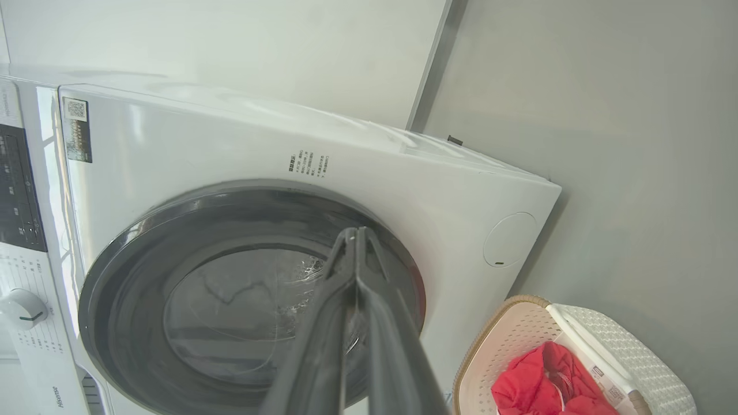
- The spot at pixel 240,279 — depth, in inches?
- The spot at pixel 240,279 sits about 17.7 in away.
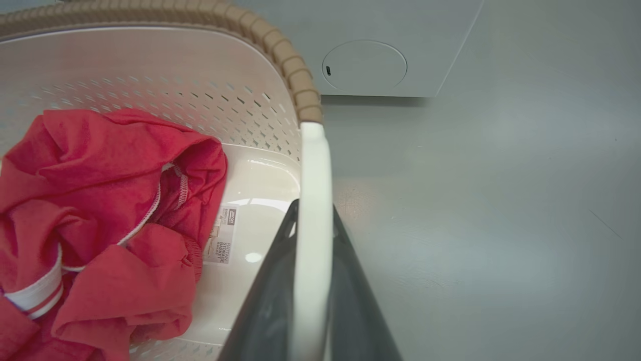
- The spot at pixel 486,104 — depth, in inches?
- The spot at pixel 486,104 sits about 9.9 in away.
